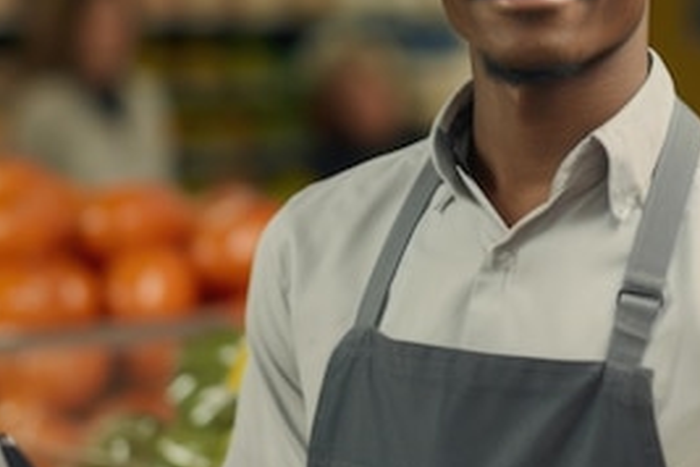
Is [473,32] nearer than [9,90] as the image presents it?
Yes

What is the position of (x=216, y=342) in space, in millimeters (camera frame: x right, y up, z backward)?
(-207, -169, -3473)

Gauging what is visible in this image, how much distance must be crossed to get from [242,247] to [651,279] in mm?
2232

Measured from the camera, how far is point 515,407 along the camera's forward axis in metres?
1.71

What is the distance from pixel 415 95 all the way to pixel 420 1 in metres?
0.58

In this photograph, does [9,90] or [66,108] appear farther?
[9,90]

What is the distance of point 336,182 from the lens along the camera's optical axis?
6.51 feet

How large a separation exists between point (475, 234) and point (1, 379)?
1.83m

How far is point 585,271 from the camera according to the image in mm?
1739

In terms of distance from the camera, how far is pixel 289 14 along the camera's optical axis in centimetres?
984

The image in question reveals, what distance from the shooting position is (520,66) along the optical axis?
1.75 m

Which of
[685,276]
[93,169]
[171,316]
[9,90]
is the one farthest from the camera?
[9,90]

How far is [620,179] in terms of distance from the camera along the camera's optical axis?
5.71 ft

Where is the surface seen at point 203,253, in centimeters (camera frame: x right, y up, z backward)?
(-25, -3, -388)

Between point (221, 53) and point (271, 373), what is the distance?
7.89m

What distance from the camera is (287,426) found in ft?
6.44

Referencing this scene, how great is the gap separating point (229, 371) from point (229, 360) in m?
0.04

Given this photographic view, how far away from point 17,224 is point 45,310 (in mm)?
179

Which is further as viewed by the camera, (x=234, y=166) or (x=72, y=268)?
(x=234, y=166)

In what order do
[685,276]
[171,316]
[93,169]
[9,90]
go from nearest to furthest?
[685,276], [171,316], [93,169], [9,90]

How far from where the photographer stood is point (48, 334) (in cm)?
364

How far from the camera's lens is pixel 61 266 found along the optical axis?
3830mm

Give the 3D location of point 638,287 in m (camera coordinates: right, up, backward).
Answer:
(0.22, -0.04, -1.68)
